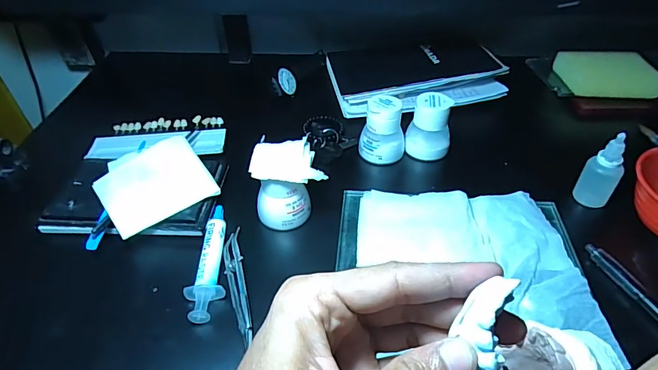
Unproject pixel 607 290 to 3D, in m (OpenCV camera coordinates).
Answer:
(0.233, 0.088, 0.348)

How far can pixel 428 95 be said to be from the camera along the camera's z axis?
43.7 centimetres

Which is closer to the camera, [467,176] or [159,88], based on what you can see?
[467,176]

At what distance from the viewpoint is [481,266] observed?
180 millimetres

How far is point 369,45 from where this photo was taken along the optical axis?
64.8cm

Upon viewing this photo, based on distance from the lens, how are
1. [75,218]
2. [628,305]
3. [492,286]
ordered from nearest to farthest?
[492,286] < [628,305] < [75,218]

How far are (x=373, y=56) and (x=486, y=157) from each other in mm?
233

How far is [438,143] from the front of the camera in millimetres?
462

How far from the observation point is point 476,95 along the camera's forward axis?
0.528 meters

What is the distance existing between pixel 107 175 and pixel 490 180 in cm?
49.2

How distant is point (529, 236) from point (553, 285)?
4.9 cm

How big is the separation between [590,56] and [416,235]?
15.58 inches

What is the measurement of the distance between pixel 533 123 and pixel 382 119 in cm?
26.7

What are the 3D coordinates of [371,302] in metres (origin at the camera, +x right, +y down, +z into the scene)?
(0.018, 0.050, 0.176)

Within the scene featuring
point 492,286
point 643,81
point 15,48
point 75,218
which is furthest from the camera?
point 15,48

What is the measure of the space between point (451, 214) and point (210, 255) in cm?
21.0

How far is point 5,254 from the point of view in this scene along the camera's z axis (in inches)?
18.85

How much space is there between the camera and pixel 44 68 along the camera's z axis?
0.663 meters

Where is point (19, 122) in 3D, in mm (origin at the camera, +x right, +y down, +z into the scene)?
(-471, -96, 632)

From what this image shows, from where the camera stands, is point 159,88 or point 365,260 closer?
point 365,260

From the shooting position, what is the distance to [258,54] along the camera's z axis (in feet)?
2.117

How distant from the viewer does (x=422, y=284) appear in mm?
177
